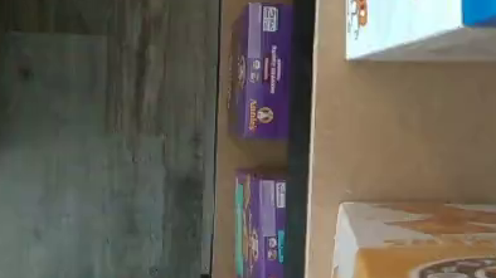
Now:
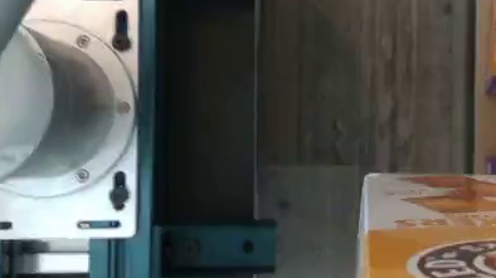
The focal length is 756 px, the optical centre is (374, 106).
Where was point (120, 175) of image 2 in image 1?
out of view
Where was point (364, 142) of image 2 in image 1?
[113, 13]
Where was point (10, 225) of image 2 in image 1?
out of view
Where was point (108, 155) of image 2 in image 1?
out of view
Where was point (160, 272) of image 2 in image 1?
out of view
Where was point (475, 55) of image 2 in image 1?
out of view
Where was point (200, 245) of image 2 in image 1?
out of view
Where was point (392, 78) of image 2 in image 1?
out of view
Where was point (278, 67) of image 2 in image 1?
out of view
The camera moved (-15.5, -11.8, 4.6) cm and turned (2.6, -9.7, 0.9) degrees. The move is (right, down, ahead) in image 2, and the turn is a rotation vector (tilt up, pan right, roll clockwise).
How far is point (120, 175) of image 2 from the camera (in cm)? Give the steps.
In image 1: out of view, so can't triangulate
Depth by eye: about 56.4 cm
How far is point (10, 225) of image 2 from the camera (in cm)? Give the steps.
In image 1: out of view, so can't triangulate
Depth by eye: about 55.0 cm
